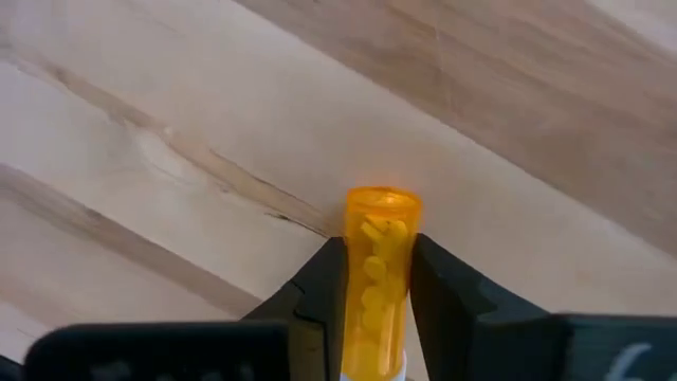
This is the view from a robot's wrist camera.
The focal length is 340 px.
<question>distance from camera to the orange medicine bottle @ (378, 280) (m)?</question>
<answer>0.098 m</answer>
<question>Could you tell me how far apart the orange medicine bottle @ (378, 280) and pixel (486, 164) really are (m)?</question>
<answer>0.050 m</answer>
<question>How far is pixel (240, 60) from pixel (86, 69) (m)?</question>
<answer>0.054 m</answer>
<question>Pixel (58, 210) — depth (m)?</question>
<answer>0.131 m</answer>
<question>Need the farther of pixel (357, 326) and pixel (121, 294) from the camera.</question>
<answer>pixel (121, 294)</answer>
